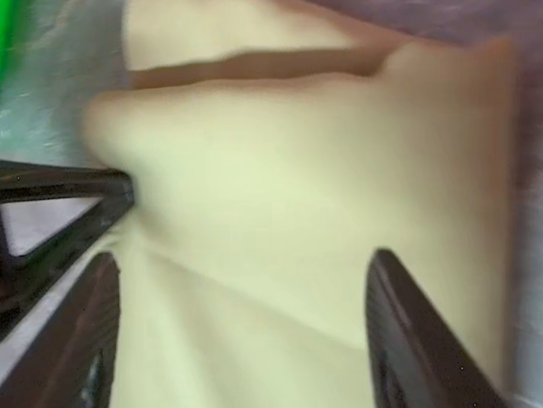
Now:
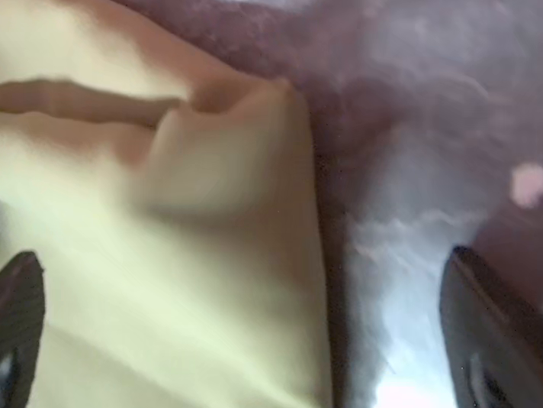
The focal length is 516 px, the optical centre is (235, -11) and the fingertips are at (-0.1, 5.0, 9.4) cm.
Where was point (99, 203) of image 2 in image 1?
[300, 153]
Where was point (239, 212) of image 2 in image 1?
[452, 162]
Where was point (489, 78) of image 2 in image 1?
out of view
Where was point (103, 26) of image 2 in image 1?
[288, 11]
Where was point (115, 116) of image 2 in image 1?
[324, 70]
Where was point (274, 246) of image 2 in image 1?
[480, 192]
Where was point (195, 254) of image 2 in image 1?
[407, 198]
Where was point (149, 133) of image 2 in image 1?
[365, 80]
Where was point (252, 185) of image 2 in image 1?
[464, 139]
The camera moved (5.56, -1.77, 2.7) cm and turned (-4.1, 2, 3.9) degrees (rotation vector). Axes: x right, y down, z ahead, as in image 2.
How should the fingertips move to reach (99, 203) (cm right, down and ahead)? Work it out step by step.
In image 1: (300, 153)
Lens distortion: small
With the camera's turn undone = (300, 153) rotated by (4.1, -2, -3.9) degrees = (290, 109)
Parallax in x = 290 - 99 = 191 px
Pixels from centre = 290 - 235 = 55 px
Depth = (focal length * move right - pixels from centre * move ahead) / parallax = (516 * 5.56 - 55 * 2.7) / 191 = (2868.96 - 148.5) / 191 = 2720.46 / 191 = 14.2 cm
Right of the camera ~ -3.7 cm
Down from the camera ~ 5.5 cm
From the fingertips = (right, down, depth) - fingertips = (-3.7, 5.5, 14.2) - (-0.1, 5.0, 9.4) = (-3.6, 0.5, 4.8) cm
Is that point where the fingertips would close? no
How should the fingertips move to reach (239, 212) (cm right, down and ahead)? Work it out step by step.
In image 1: (452, 162)
Lens distortion: small
With the camera's turn undone = (452, 162) rotated by (4.1, -2, -3.9) degrees = (437, 106)
Parallax in x = 437 - 239 = 198 px
Pixels from centre = 437 - 235 = 202 px
Depth = (focal length * move right - pixels from centre * move ahead) / parallax = (516 * 5.56 - 202 * 2.7) / 198 = (2868.96 - 545.4) / 198 = 2323.56 / 198 = 11.7 cm
Right of the camera ~ 0.1 cm
Down from the camera ~ 4.7 cm
From the fingertips = (right, down, depth) - fingertips = (0.1, 4.7, 11.7) - (-0.1, 5.0, 9.4) = (0.2, -0.3, 2.3) cm
Is that point where the fingertips would close? no
